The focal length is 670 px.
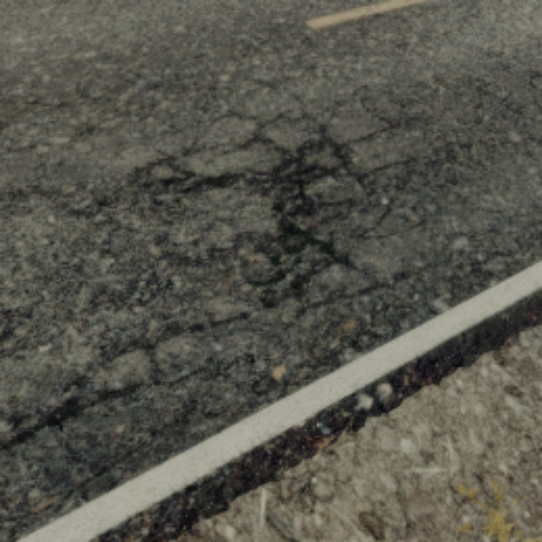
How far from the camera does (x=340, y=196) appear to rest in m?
5.28

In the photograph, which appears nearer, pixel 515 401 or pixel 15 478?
pixel 15 478

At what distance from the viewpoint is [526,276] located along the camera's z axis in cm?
500

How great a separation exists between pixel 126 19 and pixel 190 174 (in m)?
2.58

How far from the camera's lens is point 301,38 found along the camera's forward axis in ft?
22.2

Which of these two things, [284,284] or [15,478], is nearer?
[15,478]

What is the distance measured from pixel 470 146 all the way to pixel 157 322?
3234mm

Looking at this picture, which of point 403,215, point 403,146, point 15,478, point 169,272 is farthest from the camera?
point 403,146

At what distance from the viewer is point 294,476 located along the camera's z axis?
4.01 metres

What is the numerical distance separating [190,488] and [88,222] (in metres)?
2.05

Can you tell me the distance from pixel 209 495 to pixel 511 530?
1681mm

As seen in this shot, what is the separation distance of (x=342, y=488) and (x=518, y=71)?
4766 mm

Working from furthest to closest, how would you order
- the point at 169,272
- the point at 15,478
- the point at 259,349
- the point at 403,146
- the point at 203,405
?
the point at 403,146
the point at 169,272
the point at 259,349
the point at 203,405
the point at 15,478

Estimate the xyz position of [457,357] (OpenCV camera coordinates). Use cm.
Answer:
(123, 54, 458)

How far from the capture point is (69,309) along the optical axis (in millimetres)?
4364

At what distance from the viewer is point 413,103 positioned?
618cm

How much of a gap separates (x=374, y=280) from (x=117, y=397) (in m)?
1.92

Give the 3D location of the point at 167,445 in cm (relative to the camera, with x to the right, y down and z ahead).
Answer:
(-58, 94, 392)

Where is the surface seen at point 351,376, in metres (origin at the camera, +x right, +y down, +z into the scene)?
(0.50, 0.62, 4.32)

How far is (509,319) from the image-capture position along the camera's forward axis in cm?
479

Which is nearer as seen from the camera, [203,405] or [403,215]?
[203,405]

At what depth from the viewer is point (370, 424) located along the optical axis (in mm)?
4243

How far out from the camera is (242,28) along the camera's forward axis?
6.82 meters
